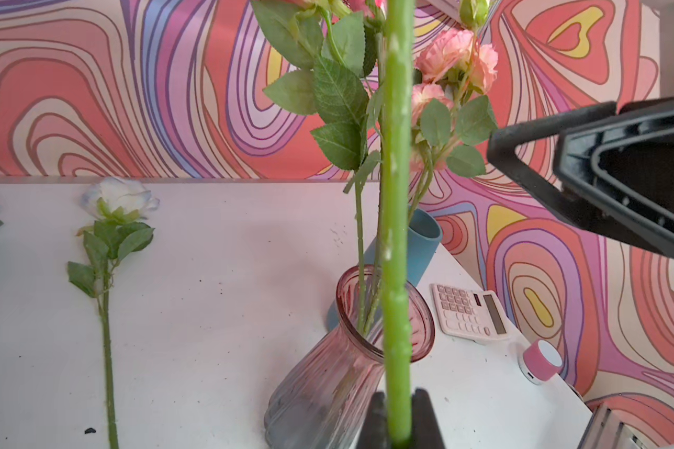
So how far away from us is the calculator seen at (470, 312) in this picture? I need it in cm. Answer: 71 cm
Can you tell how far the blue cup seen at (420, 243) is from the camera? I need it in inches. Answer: 17 in
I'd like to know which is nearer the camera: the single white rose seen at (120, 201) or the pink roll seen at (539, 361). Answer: the single white rose
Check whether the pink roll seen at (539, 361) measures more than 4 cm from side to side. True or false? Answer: true
